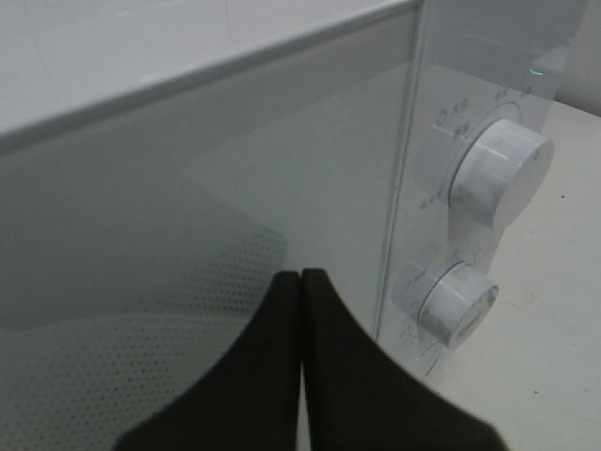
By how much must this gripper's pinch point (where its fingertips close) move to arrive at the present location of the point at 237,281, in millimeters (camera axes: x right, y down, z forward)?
(-15, -14, -10)

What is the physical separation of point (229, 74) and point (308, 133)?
0.026m

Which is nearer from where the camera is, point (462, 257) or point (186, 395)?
point (186, 395)

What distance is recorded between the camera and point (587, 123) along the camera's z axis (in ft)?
1.702

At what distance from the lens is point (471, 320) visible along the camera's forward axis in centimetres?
20.1

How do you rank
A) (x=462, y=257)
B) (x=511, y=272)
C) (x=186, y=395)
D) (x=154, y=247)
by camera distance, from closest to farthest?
1. (x=186, y=395)
2. (x=154, y=247)
3. (x=462, y=257)
4. (x=511, y=272)

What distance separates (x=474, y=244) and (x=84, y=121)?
0.179 meters

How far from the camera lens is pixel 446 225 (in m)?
0.177

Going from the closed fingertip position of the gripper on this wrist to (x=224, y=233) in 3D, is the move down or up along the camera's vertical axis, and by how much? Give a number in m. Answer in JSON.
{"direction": "up", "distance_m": 0.026}

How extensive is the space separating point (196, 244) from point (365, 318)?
0.093 m

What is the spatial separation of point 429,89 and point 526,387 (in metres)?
0.238

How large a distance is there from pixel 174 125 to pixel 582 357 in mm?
320

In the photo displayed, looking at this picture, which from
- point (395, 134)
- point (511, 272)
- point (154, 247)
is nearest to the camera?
point (154, 247)

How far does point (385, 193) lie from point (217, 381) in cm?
8.3

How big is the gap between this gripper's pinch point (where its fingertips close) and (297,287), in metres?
0.020

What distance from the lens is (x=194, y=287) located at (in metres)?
0.101

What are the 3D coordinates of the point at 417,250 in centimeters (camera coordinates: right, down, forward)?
(4.4, 1.7, 17.1)

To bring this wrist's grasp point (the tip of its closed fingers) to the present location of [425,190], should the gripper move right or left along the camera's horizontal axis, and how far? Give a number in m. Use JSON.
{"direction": "right", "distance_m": 0.042}

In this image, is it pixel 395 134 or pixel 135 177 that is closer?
pixel 135 177

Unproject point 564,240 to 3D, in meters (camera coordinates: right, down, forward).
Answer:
(0.217, 0.029, 0.381)

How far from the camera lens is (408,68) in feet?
0.380

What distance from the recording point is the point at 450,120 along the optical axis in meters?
0.141

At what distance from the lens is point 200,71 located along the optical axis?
79 millimetres

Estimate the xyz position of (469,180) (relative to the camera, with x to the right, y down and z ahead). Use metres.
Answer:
(0.057, -0.008, 0.157)

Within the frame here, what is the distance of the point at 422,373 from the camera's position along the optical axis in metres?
0.260

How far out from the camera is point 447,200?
0.166 m

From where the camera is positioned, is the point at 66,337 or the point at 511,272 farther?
the point at 511,272
